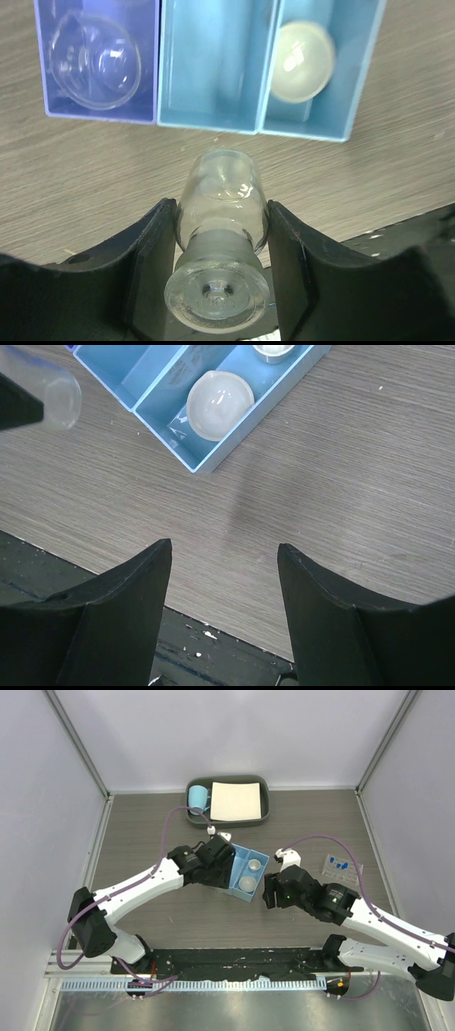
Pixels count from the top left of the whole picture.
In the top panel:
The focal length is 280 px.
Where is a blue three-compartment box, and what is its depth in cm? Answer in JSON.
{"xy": [213, 124], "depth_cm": 21.2}
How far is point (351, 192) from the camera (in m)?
0.321
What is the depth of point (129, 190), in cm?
28.7
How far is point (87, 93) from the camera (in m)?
0.198
